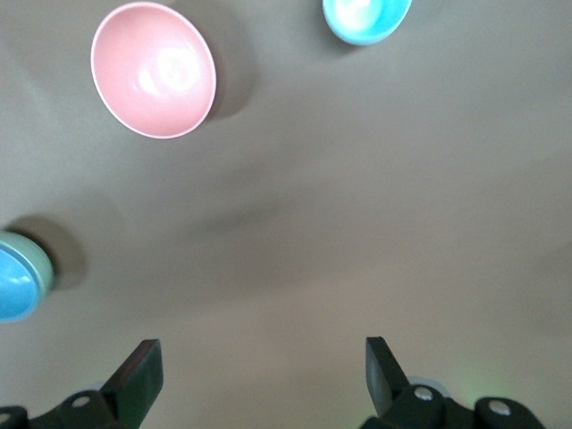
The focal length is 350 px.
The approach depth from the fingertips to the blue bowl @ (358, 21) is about 0.239 m.
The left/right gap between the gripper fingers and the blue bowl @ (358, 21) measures 0.090 m to the right.
